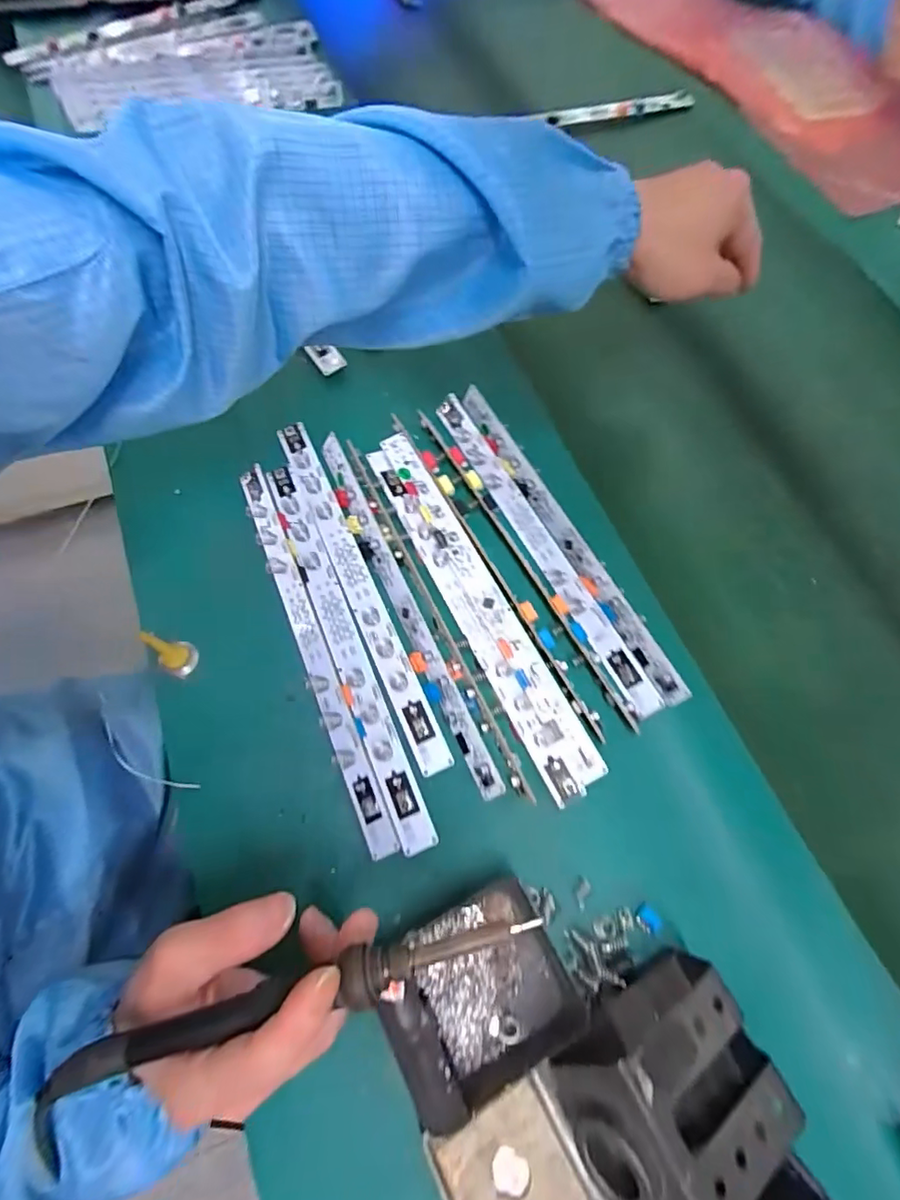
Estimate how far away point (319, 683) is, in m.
0.364
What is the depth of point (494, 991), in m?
0.267
